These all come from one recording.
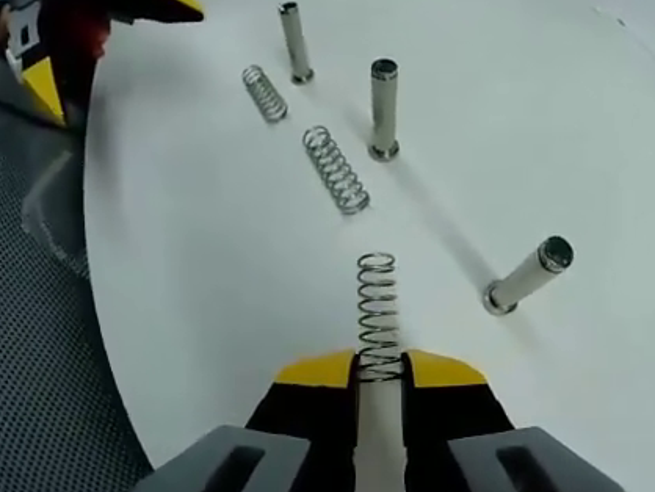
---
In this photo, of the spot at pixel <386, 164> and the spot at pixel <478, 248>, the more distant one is the spot at pixel <386, 164>.
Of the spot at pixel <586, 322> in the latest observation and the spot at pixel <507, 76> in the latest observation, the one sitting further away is the spot at pixel <507, 76> in the latest observation.
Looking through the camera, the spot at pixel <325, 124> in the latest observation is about 0.193 m away.
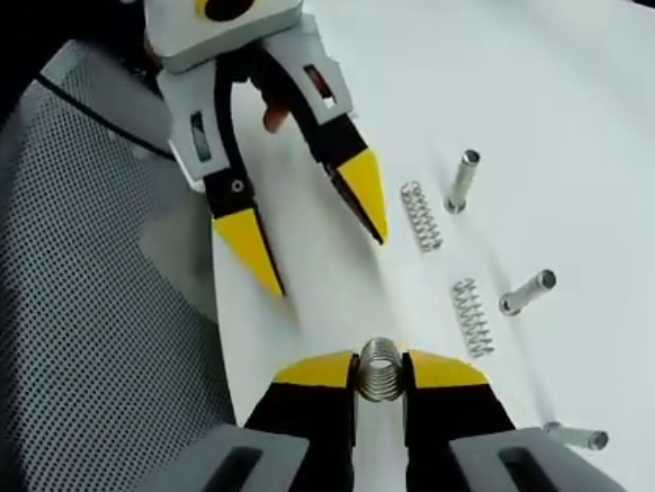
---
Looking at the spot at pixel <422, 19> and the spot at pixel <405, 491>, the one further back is the spot at pixel <422, 19>.
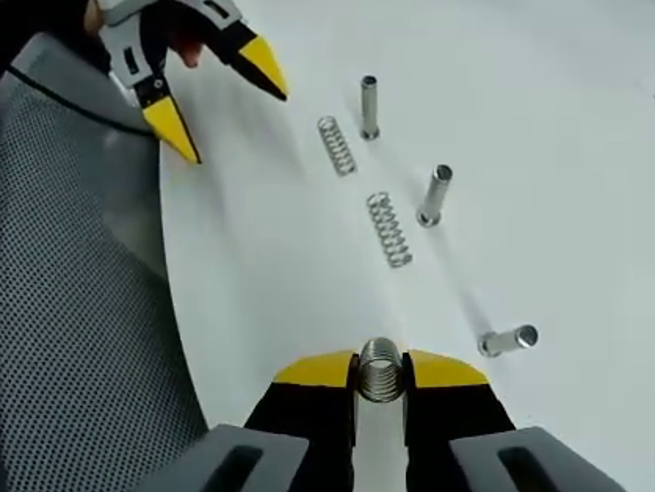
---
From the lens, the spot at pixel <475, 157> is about 0.239 m away.
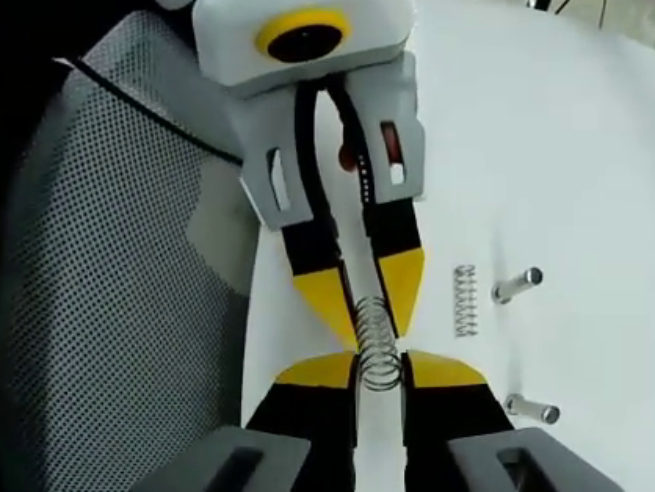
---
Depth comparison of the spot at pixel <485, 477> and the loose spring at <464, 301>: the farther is the loose spring at <464, 301>.
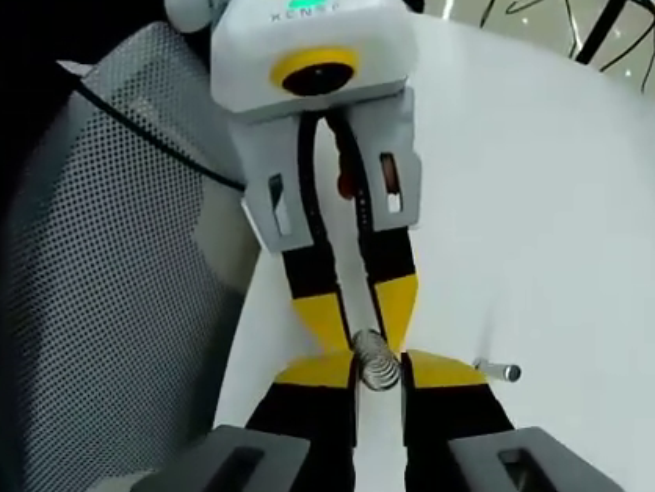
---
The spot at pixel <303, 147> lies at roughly 0.145 m from the camera.
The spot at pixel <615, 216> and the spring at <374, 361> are 0.314 m apart.
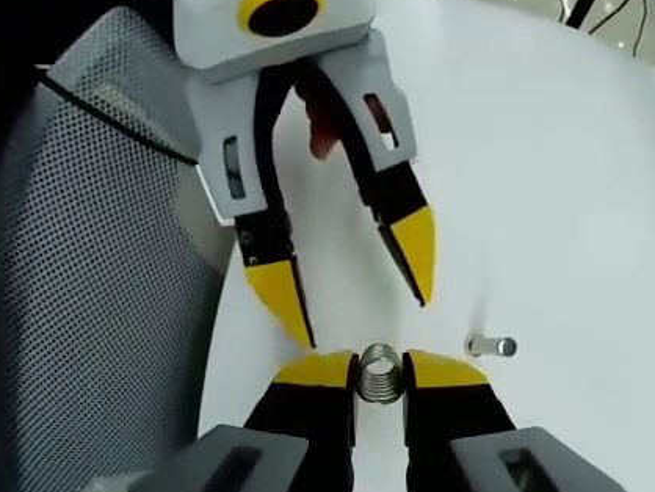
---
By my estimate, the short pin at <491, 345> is 0.171 m from the camera.
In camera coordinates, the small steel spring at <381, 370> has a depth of 0.113 m.
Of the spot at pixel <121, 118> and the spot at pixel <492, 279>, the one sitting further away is the spot at pixel <492, 279>.
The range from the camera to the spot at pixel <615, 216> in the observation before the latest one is 0.249 m.
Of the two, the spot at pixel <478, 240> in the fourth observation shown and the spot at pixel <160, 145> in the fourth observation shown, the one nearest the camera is the spot at pixel <160, 145> in the fourth observation shown.
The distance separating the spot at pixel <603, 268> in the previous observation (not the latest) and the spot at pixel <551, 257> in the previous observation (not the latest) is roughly 0.067 m.
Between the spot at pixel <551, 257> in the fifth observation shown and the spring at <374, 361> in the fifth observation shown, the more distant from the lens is the spot at pixel <551, 257> in the fifth observation shown.
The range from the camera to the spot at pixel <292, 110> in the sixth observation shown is 0.286 m.
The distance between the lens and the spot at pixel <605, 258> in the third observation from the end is 0.218 m.
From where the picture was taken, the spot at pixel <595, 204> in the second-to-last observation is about 0.256 m away.
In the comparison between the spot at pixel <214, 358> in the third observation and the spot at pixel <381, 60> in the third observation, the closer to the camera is the spot at pixel <214, 358> in the third observation.
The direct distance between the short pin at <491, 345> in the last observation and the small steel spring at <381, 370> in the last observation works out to 0.096 m.
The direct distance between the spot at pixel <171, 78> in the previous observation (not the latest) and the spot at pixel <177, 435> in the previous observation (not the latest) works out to 0.281 m.
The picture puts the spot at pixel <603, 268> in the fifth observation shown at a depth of 0.235 m.
